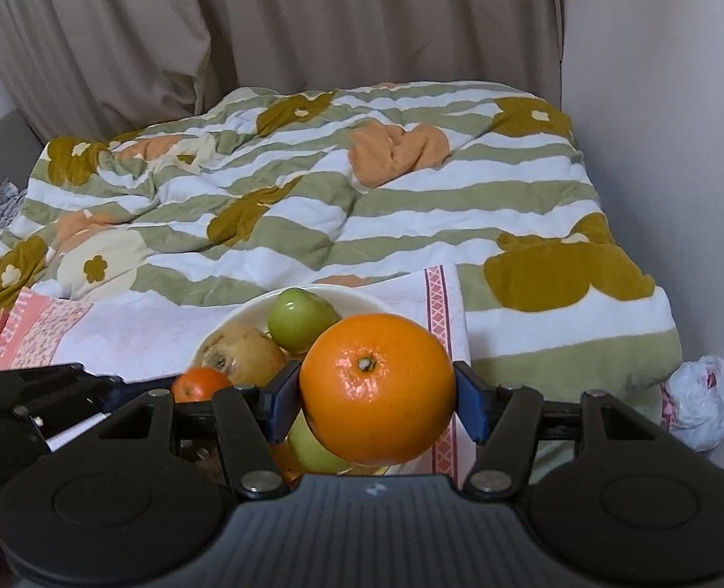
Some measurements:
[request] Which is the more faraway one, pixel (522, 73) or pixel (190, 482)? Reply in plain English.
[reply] Farther: pixel (522, 73)
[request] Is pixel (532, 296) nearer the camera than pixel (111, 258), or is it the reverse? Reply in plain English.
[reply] Looks like pixel (532, 296).
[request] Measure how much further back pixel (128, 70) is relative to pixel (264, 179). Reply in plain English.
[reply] The gap is 19.9 cm.
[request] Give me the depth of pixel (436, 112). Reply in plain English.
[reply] That's 91.4 cm.
